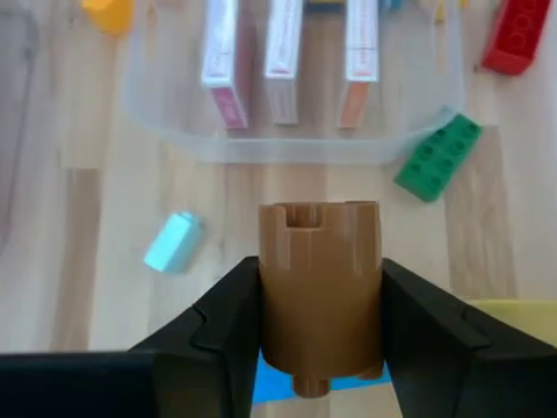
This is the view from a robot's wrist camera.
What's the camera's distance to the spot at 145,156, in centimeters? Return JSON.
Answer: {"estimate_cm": 29.9}
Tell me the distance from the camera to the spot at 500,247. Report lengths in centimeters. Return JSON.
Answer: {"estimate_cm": 26.5}
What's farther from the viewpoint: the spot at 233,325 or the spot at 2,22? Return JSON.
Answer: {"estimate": "spot at 2,22"}
